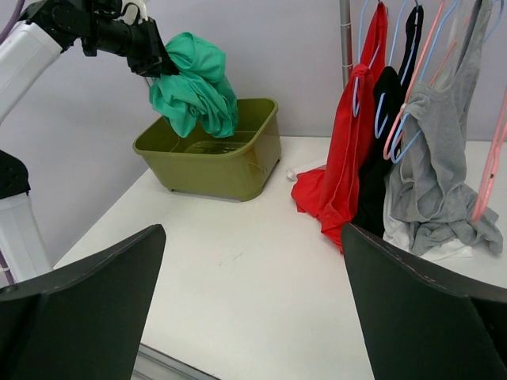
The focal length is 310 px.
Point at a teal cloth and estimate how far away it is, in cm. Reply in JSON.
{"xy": [200, 94], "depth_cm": 67.8}
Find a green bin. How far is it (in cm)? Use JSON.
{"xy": [233, 166], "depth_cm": 72.2}
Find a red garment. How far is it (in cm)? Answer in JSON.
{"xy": [325, 193], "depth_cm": 62.1}
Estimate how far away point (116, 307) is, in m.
0.099
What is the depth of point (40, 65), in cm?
45.5
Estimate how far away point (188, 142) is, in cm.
104.9
